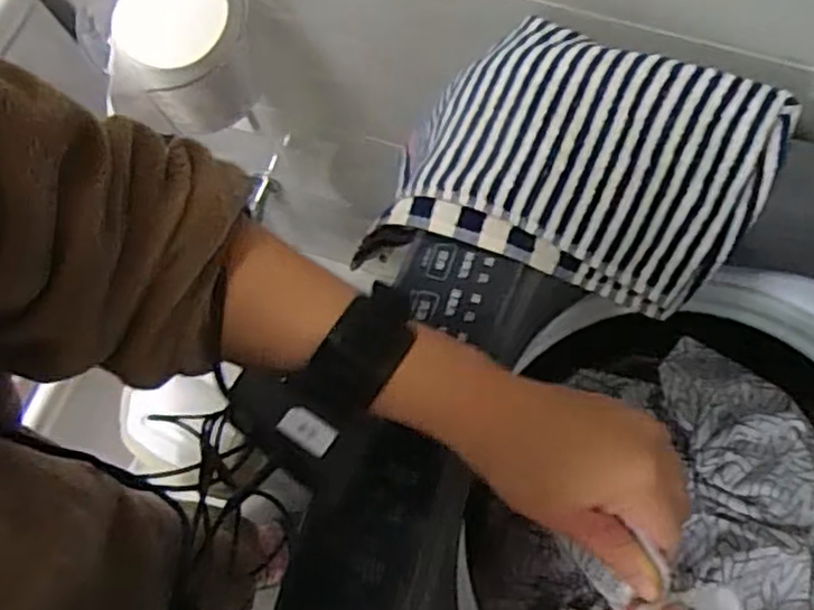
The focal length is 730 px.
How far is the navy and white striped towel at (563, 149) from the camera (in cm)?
46.3
